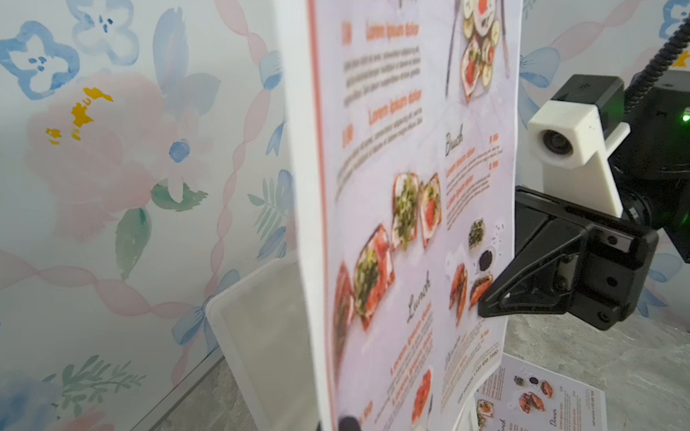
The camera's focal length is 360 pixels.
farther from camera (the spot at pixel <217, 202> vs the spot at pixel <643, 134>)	the spot at pixel <217, 202>
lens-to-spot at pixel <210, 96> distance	50 cm
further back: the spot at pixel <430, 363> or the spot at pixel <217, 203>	the spot at pixel <217, 203>
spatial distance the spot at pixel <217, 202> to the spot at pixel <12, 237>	25 cm
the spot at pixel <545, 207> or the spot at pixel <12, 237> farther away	the spot at pixel <12, 237>
